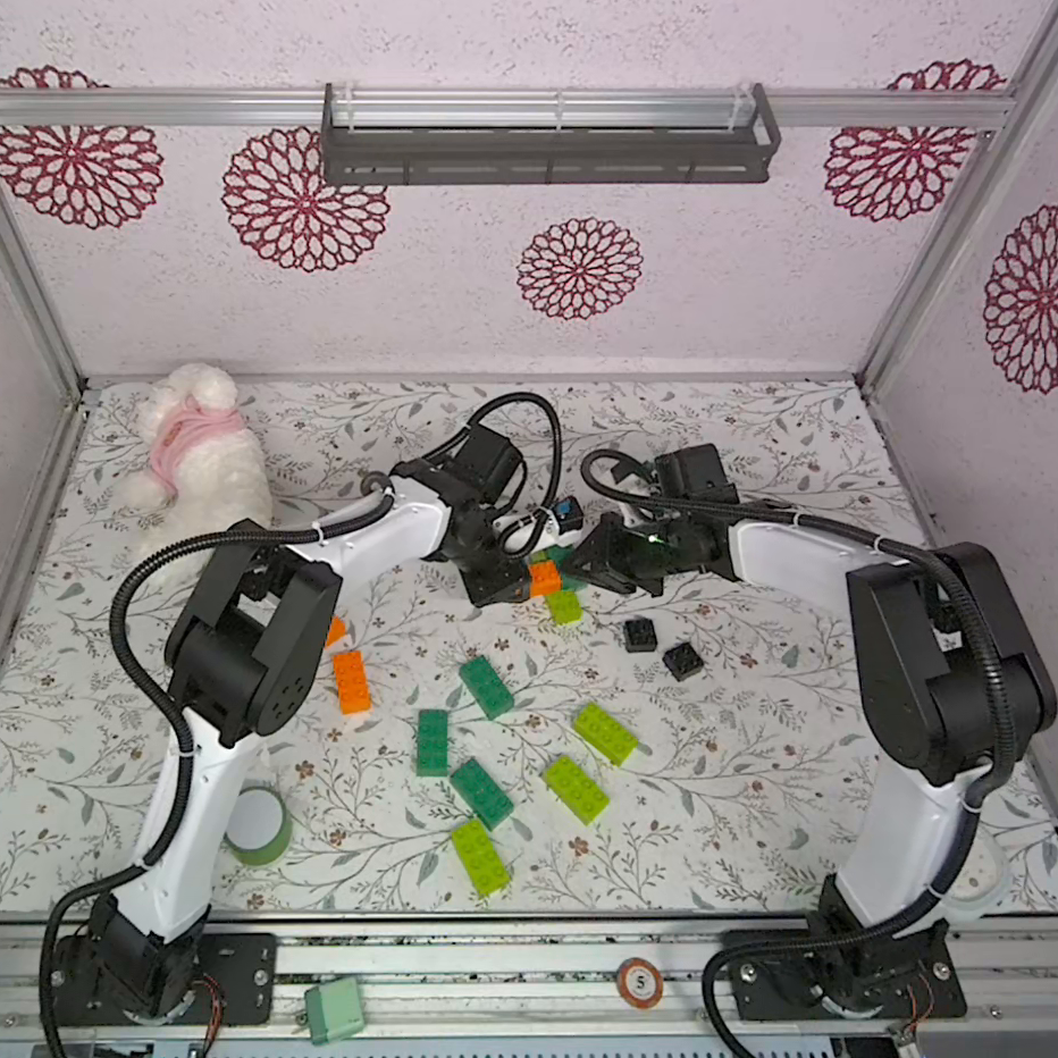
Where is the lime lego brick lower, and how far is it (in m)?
(580, 791), 0.849 m
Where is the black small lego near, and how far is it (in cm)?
(683, 662), 94.1 cm
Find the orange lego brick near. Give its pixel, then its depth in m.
(355, 697), 0.916 m
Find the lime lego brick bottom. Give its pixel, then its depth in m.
(480, 858), 0.808 m
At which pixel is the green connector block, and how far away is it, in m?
(337, 999), 0.732 m
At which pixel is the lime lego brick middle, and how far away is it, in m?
(598, 729), 0.893 m
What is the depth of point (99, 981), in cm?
74.7
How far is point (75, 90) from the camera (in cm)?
94.3
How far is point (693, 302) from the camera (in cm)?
118.7
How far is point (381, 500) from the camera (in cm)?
68.7
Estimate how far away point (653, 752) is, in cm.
89.5
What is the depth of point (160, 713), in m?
0.581
